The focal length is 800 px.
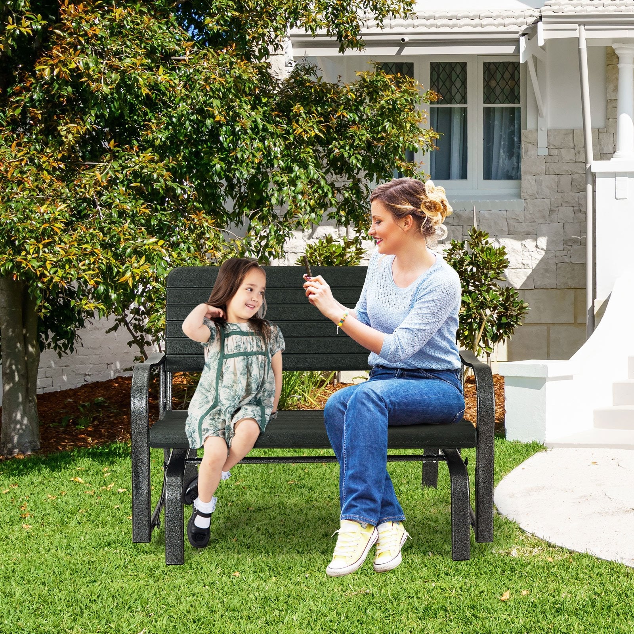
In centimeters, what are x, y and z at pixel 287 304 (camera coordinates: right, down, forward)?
(-15, -7, 408)

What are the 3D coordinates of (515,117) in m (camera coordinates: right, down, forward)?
(2.47, -2.48, 9.91)

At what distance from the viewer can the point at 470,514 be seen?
3.66 metres

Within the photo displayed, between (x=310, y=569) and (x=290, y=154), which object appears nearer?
(x=310, y=569)

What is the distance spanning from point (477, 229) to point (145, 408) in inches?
260

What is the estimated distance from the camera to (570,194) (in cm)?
942

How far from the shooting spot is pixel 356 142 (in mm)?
6133

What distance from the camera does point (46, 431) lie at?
6.99 metres

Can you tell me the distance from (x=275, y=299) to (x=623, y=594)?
2.08m

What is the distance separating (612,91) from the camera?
941 centimetres

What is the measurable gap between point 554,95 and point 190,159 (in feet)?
18.3

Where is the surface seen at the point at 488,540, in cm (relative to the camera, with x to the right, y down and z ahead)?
(75, 98, 348)

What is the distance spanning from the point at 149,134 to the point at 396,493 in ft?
9.07

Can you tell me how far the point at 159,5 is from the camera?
219 inches

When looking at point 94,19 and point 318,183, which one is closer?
point 94,19

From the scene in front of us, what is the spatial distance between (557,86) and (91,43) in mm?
6396

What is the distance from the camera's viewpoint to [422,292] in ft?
10.5

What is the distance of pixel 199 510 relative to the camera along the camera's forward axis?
331 centimetres

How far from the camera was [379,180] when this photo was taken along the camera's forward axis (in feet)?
22.6

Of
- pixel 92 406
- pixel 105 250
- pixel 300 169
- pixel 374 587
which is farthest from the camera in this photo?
pixel 92 406

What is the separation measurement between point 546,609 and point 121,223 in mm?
3299

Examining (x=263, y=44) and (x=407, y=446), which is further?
(x=263, y=44)

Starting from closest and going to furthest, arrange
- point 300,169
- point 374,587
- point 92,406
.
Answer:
point 374,587
point 300,169
point 92,406
